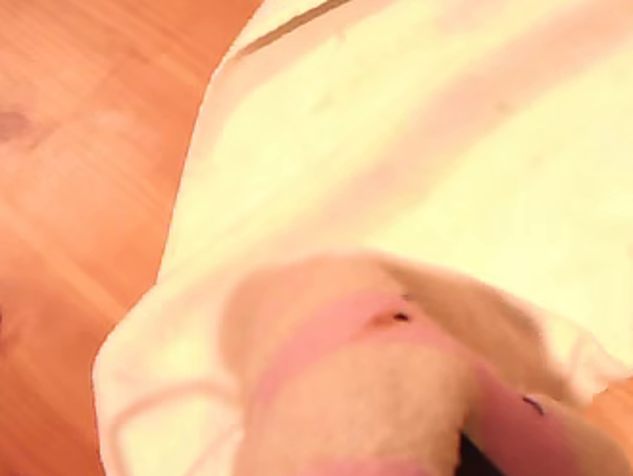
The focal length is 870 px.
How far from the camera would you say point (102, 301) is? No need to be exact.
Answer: Looks like 37cm.
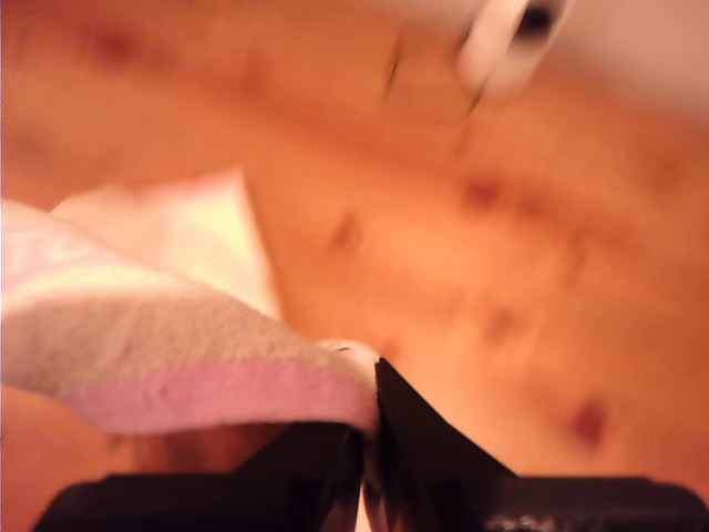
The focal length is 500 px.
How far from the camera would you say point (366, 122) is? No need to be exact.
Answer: Looks like 52cm.
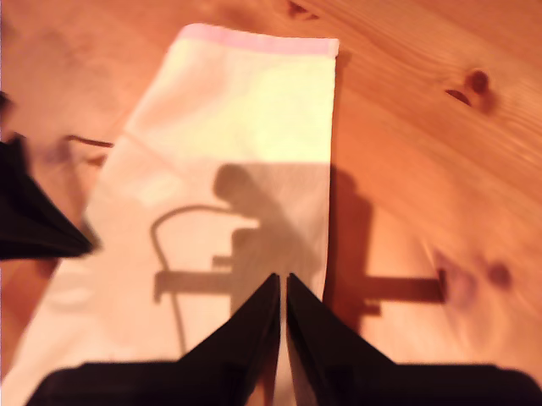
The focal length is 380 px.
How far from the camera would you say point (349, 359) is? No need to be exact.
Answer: Looks like 8cm.
